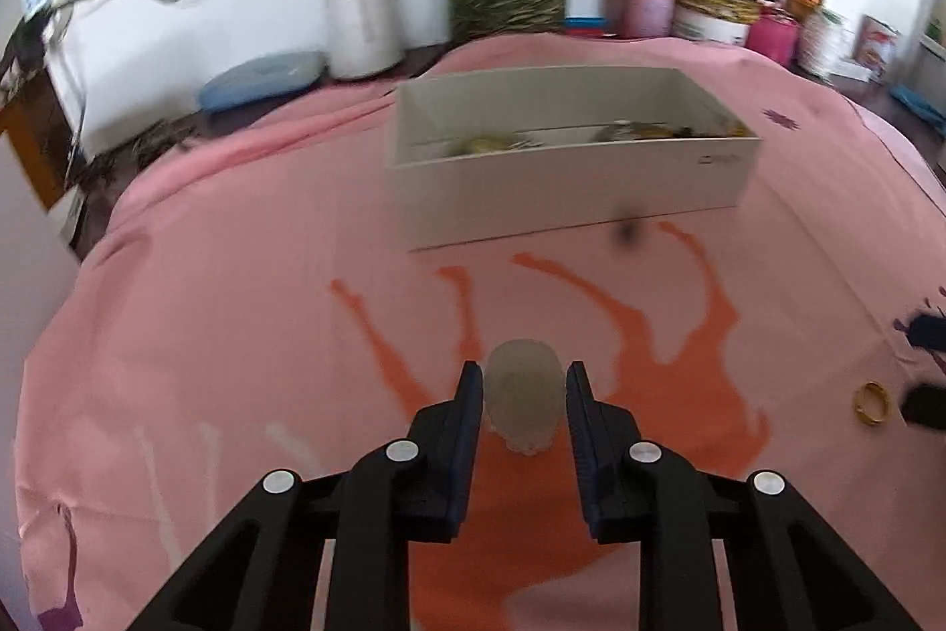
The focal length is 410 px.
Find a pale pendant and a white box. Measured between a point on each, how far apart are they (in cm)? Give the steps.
Pale pendant: at (524, 391), depth: about 12.7 cm
White box: at (571, 191), depth: about 18.0 cm
Gap in the image plane: about 7.7 cm
Depth gap = 18.0 - 12.7 = 5.3 cm
Total distance = sqrt(gap in the image plane^2 + depth gap^2) = sqrt(7.7^2 + 5.3^2) = 9.3 cm
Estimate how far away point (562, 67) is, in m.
0.23
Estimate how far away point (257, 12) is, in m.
0.30
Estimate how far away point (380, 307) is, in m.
0.17
